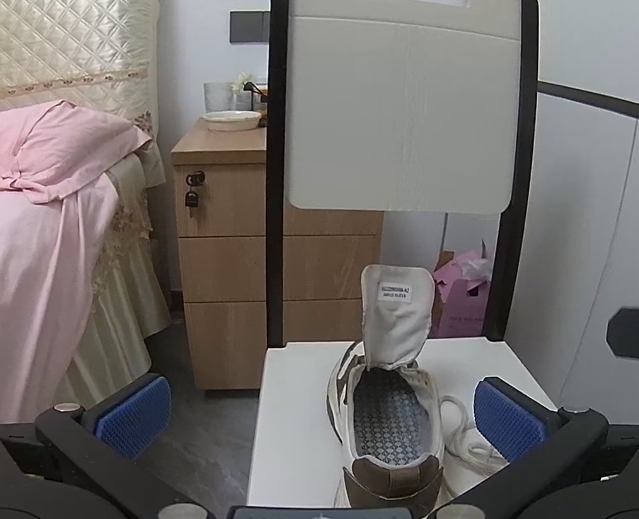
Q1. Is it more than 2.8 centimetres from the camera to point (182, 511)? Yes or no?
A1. Yes.

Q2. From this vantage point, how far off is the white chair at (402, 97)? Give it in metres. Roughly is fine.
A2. 0.55

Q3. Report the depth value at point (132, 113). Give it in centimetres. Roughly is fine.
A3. 106

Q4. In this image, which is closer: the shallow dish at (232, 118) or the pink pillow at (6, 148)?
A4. pink pillow

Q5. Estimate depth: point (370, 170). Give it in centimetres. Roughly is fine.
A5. 57

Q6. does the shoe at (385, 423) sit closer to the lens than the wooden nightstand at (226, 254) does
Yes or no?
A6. Yes.

